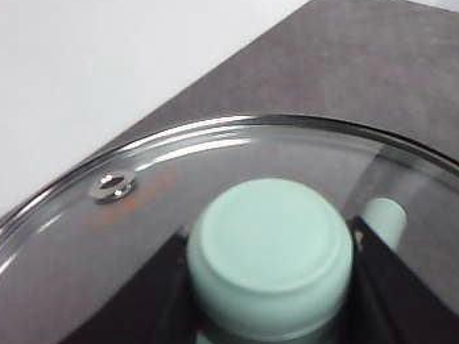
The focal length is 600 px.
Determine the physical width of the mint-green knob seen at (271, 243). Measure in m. 0.028 m.
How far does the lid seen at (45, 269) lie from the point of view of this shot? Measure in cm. 15.5 cm.
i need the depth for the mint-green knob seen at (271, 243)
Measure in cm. 10.6 cm.
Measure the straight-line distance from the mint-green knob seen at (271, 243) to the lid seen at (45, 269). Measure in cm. 7.8 cm.
